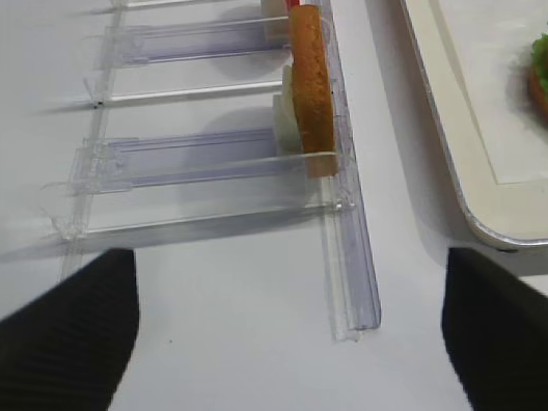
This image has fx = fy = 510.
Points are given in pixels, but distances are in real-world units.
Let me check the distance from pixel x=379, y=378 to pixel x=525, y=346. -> 191 millimeters
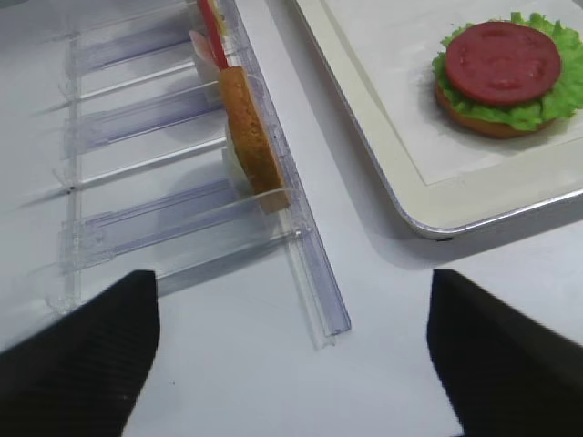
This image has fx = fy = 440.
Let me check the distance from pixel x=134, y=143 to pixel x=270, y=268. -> 177 millimeters
